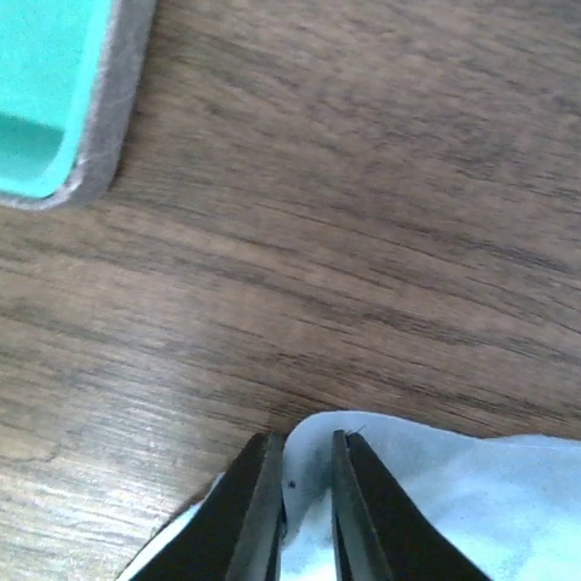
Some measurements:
Could you estimate how far the cloth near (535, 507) is from the camera?
A. 95 millimetres B. 54 millimetres C. 18 millimetres D. 31 millimetres
Answer: A
Does aligning the hand with the cloth involve moving right?
A. Yes B. No
Answer: A
